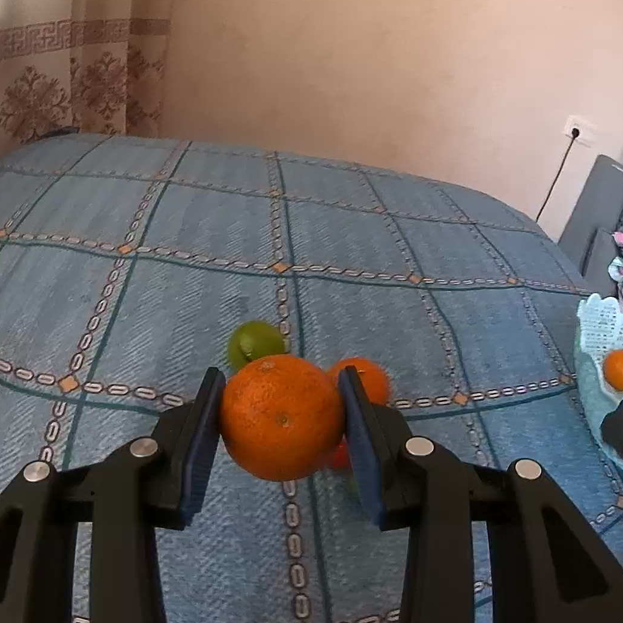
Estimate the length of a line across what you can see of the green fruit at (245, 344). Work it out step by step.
True span ~ 3.2 cm
Edges: (227, 352), (279, 332)
Apparent span = sqrt((279 - 227)**2 + (352 - 332)**2) = 56 px
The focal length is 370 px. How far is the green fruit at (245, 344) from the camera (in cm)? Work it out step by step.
Depth = focal length * true span / apparent span = 370 * 3.2 / 56 = 21.1 cm
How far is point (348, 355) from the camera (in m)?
0.25
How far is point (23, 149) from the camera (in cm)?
39.0
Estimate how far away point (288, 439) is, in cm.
9.6
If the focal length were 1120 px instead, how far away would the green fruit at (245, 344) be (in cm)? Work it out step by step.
Depth = focal length * true span / apparent span = 1120 * 3.2 / 56 = 64.0 cm
